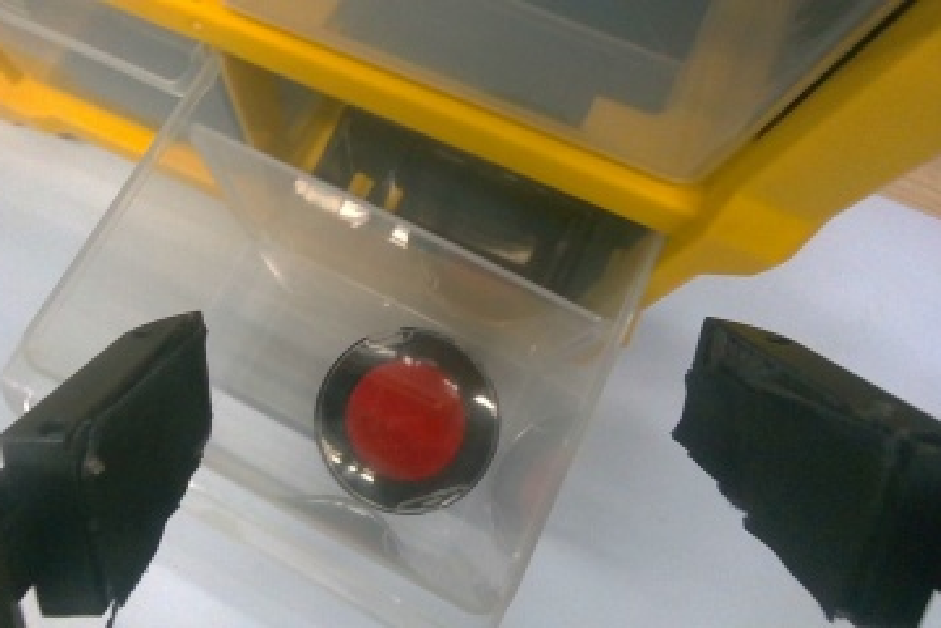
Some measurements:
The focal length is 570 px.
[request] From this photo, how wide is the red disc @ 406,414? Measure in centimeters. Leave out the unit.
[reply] 3.9
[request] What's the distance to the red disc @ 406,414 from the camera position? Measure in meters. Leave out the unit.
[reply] 0.190
